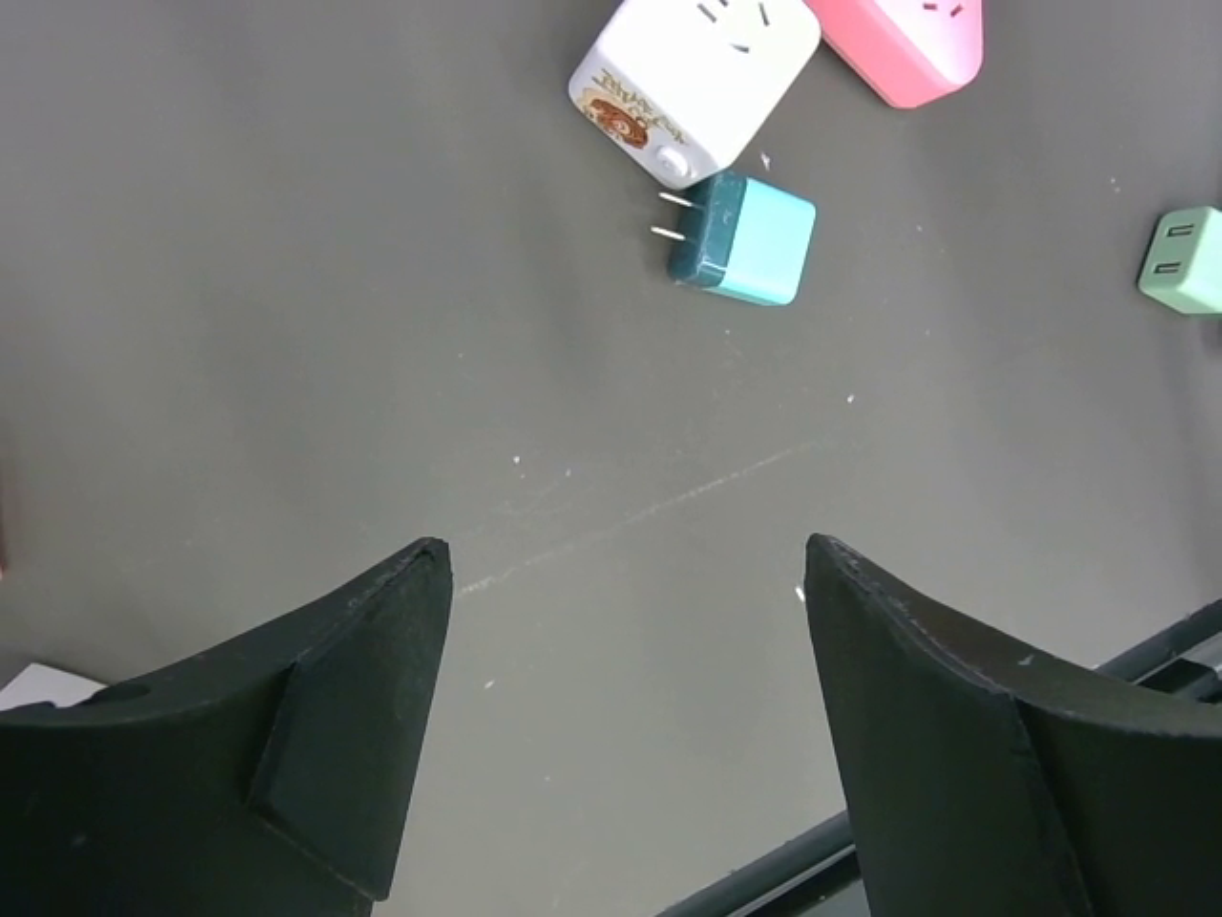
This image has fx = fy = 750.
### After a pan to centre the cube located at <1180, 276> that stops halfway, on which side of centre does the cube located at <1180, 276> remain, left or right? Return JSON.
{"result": "right"}

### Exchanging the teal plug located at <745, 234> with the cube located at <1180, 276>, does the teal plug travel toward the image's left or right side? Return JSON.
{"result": "right"}

